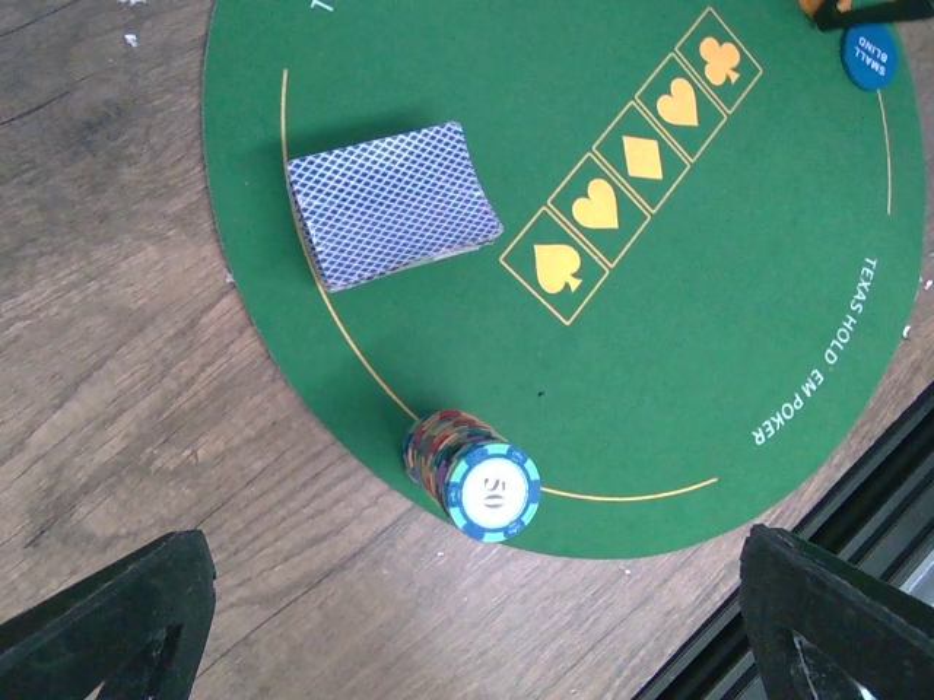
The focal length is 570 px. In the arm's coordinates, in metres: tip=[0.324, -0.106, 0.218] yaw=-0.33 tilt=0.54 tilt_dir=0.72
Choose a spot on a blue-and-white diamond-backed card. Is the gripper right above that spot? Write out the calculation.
Blue-and-white diamond-backed card: pixel (397, 203)
Going straight down, the gripper lands at: (361, 435)
Offset right in the image ≈ 0.015 m
Offset up in the image ≈ 0.112 m
Image right, in the arm's axes = (cos(yaw), sin(yaw)) = (cos(-0.33), sin(-0.33)) = (0.946, -0.324)
Image up, in the arm's axes = (-sin(yaw), cos(yaw)) = (0.324, 0.946)
Move = offset right × image right + offset up × image up = 0.015 × (0.946, -0.324) + 0.112 × (0.324, 0.946) = (0.050, 0.101) m
Goal = tip + move = (0.324, -0.106) + (0.050, 0.101) = (0.374, -0.005) m
Length of the move = √(0.050² + 0.101²) = 0.113 m
Lined up (within 0.02 m)? 0.113 ≥ 0.02, so no
